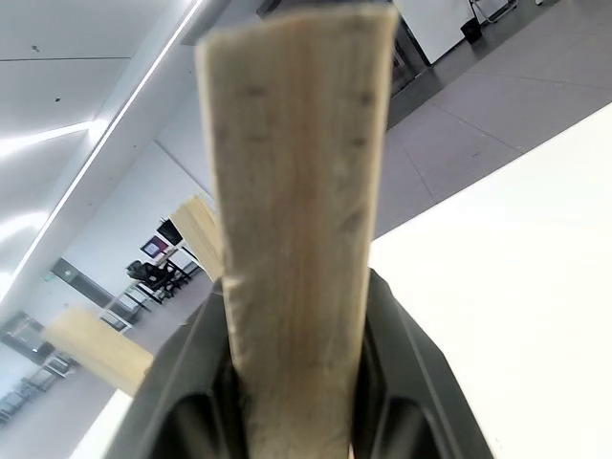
**Along the viewing direction, how far away is the surface at (338, 32)?
1) 0.6 cm
2) 4.5 cm
3) 2.3 cm
4) 1.2 cm**
2

**How much farther from the viewer is the surface at (98, 331) than the surface at (356, 428)?
1) 21.0 cm
2) 45.1 cm**
1

**I need to know which of the surface at (272, 120) and the surface at (557, 389) is farther from the camera.
1) the surface at (272, 120)
2) the surface at (557, 389)**
2

**From where this photo was taken, how far away is the surface at (258, 434)?
1) 4.3 cm
2) 6.3 cm**
2

**From the camera's point of view, is the surface at (108, 350) more than 50 cm away?
1) Yes
2) No**
2

